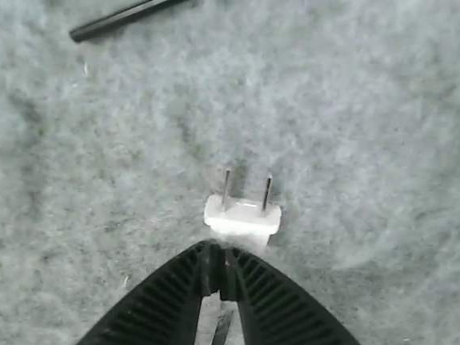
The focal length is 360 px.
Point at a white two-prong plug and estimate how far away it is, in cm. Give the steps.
Location: (240, 218)
Edge pixels: (211, 195), (281, 213)
Apparent size = √((281 - 211)² + (213 - 195)²) = 72 px
Real size ≈ 2.5 cm
Distance = focal length · real size / apparent size = 360 · 2.5 / 72 = 12.5 cm
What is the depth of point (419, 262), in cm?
13.7
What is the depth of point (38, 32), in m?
0.10
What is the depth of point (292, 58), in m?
0.10
